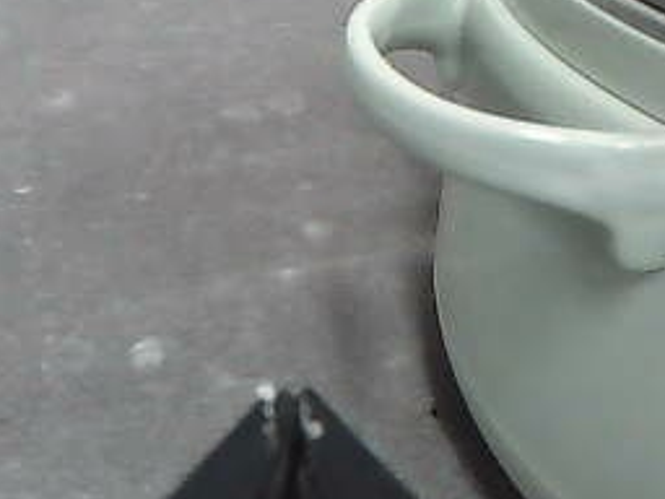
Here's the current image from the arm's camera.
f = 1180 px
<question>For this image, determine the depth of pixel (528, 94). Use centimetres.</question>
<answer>20.8 centimetres, roughly.</answer>
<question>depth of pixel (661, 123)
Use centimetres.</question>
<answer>Its depth is about 18.6 centimetres.</answer>
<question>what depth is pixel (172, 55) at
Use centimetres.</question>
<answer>Roughly 47.7 centimetres.</answer>
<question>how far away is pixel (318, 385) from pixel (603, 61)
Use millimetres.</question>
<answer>Close to 148 millimetres.</answer>
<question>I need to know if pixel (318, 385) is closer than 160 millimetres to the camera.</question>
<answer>no</answer>
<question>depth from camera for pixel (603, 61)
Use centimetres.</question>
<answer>Roughly 19.5 centimetres.</answer>
